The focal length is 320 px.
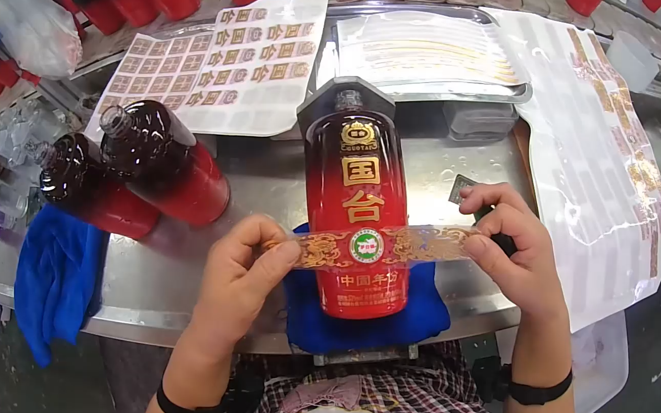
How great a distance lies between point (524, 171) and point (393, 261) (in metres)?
0.268

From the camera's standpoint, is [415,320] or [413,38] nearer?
[415,320]

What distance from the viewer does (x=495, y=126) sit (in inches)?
13.99

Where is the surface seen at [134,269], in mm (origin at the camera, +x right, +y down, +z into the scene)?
(-259, 85, 353)

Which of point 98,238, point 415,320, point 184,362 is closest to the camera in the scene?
point 184,362

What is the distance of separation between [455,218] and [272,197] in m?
0.220

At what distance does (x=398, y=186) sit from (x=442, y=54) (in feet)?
0.779

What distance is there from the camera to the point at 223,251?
22.5 cm

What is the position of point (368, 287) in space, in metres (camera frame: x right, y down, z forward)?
(0.028, 0.060, 0.228)

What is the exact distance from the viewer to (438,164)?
1.220 ft

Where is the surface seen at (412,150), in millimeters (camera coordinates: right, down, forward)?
(102, -69, 379)

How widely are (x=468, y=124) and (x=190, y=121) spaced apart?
0.334 m

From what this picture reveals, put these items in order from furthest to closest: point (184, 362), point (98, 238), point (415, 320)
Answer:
point (98, 238) > point (415, 320) > point (184, 362)

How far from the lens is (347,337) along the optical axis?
0.269 m

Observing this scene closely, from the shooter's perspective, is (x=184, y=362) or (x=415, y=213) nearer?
(x=184, y=362)

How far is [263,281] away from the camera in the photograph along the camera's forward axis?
219 millimetres

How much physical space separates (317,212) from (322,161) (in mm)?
42

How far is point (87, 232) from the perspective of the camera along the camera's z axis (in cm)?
35.6

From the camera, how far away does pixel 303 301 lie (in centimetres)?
28.0

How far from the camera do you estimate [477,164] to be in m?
0.370

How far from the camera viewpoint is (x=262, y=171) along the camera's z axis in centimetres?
38.4

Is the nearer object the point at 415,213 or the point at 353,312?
the point at 353,312

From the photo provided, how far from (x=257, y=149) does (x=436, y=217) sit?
23.6 centimetres
